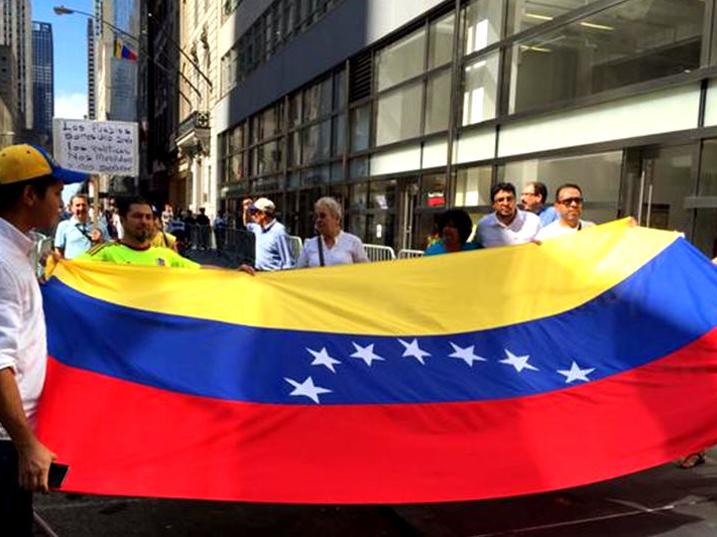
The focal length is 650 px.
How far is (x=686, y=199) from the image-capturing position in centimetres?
777

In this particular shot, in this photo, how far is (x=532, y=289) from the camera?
4163 millimetres

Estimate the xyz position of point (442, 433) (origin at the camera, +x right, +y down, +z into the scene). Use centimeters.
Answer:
(42, 84, 331)

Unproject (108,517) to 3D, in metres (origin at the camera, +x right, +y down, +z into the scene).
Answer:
(-1.52, 1.52, 3.94)

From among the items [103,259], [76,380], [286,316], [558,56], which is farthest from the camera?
[558,56]

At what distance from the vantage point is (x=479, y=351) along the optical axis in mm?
3754

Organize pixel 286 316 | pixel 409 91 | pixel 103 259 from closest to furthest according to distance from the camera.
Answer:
pixel 286 316
pixel 103 259
pixel 409 91

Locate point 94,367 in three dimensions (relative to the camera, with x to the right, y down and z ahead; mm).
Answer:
(-1293, 484, 3171)

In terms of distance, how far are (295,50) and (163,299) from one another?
1889cm

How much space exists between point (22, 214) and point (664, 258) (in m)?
3.79

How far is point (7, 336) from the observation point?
6.67ft

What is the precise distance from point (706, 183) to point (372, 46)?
33.2ft

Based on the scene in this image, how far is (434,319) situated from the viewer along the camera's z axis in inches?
153

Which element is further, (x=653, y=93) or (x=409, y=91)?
(x=409, y=91)

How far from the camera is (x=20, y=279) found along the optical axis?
2142 millimetres

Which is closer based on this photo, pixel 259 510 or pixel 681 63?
pixel 259 510

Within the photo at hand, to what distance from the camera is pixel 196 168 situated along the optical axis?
37.9 meters

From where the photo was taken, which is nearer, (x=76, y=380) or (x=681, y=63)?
(x=76, y=380)

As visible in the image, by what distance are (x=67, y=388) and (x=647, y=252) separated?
3613 millimetres

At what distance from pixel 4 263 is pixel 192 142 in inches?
1391

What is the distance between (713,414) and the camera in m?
3.67

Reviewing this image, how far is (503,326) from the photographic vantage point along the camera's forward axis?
3.90 meters

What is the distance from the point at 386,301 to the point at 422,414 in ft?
2.70
